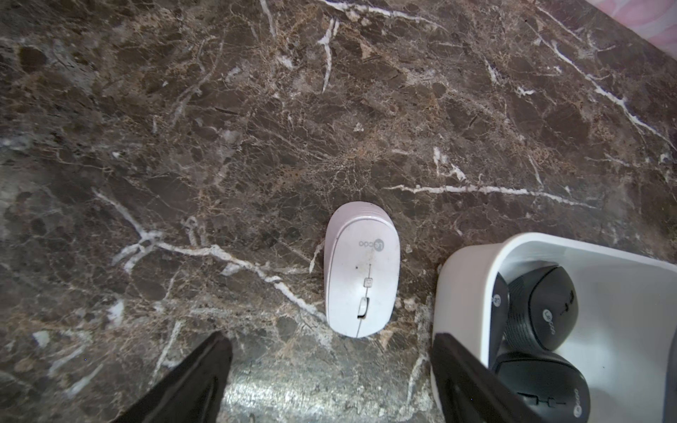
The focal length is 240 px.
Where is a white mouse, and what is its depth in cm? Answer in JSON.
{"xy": [363, 240], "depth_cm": 17.3}
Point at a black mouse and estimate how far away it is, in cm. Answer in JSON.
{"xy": [544, 300], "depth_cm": 20.5}
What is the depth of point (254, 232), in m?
0.184
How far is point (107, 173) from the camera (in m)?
0.164
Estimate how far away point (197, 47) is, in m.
0.189
